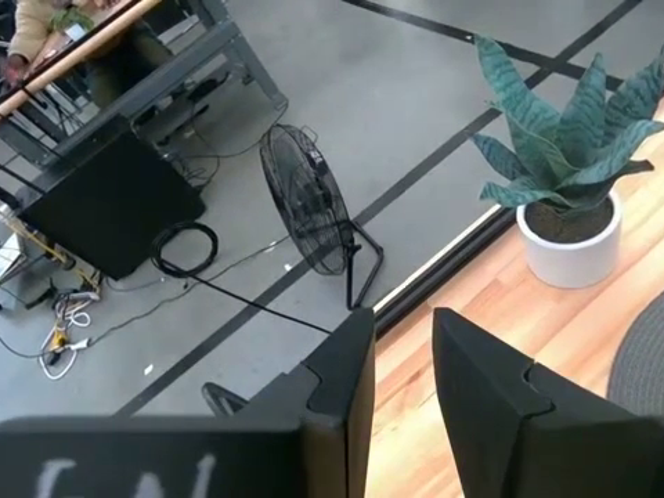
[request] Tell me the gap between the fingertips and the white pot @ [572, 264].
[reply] 375 mm
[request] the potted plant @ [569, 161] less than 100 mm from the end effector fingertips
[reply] no
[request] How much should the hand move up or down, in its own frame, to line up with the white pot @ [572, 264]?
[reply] down: 103 mm
